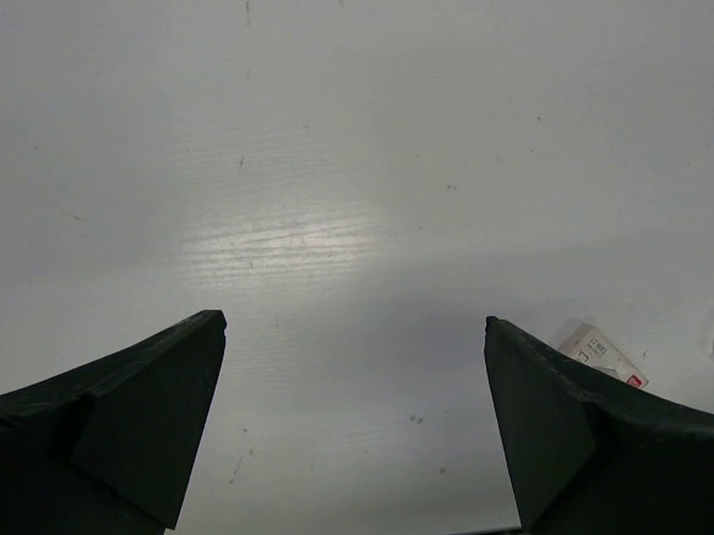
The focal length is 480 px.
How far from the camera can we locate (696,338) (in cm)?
32.2

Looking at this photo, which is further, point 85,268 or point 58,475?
point 85,268

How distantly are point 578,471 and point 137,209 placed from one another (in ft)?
1.045

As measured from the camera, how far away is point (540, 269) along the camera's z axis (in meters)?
0.324

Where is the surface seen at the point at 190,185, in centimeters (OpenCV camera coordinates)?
(-11.2, -5.5, 32.8)

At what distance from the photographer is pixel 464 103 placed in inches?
12.81

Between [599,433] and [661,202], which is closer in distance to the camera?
[599,433]

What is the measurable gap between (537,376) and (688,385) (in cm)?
30.0

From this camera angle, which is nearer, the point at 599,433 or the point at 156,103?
the point at 599,433

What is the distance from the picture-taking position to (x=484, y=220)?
0.325m

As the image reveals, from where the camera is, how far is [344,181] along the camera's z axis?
1.070 ft

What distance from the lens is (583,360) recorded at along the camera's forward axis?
0.311 meters

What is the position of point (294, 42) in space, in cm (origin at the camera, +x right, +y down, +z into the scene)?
(-4.2, -15.3, 32.7)

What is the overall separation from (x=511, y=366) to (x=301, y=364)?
0.738ft

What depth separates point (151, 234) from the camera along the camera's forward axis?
32.8 cm

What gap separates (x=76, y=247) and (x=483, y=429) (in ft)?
0.991

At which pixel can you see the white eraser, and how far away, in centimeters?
[605,353], 31.0 centimeters

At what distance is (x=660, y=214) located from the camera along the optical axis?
323 millimetres
